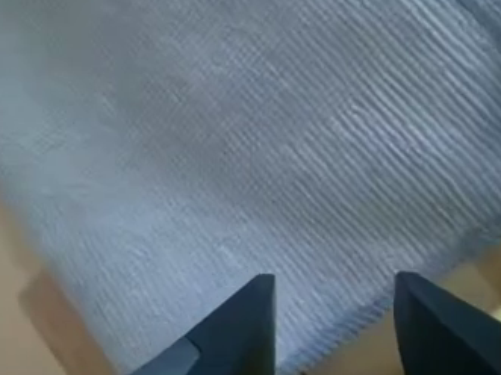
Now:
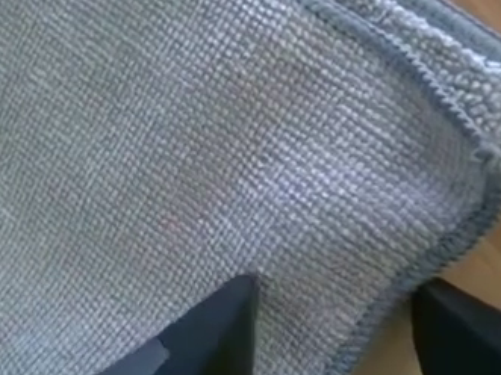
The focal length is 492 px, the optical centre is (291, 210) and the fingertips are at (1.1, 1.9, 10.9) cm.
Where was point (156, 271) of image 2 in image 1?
[235, 182]
